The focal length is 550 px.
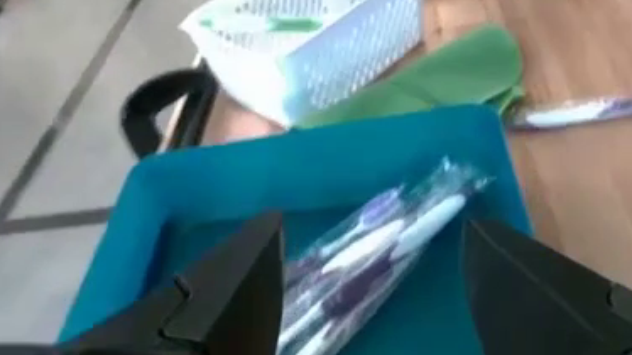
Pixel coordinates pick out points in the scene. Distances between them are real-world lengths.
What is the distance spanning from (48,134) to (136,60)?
1.905 ft

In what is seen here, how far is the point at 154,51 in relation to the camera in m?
2.80

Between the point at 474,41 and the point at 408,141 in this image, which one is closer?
the point at 408,141

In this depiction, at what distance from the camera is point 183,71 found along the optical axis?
0.53 m

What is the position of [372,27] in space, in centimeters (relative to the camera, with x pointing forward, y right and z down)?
(46.4, 4.9, -12.9)

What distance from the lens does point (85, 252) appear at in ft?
5.97

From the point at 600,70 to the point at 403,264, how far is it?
247 mm

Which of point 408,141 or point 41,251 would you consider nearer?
point 408,141

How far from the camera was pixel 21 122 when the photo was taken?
2619 millimetres

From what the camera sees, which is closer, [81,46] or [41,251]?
[41,251]

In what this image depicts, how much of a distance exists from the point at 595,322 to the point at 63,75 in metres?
3.17

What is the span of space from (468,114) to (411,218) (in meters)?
0.08

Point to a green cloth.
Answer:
[440, 78]

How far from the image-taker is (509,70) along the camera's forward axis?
1.495 ft

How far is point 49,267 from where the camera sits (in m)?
1.81

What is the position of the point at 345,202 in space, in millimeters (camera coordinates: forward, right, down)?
(402, 22, 17)

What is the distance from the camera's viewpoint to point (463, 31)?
1.726ft

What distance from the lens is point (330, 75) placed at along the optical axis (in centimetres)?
45.4

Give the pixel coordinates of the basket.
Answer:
(323, 19)
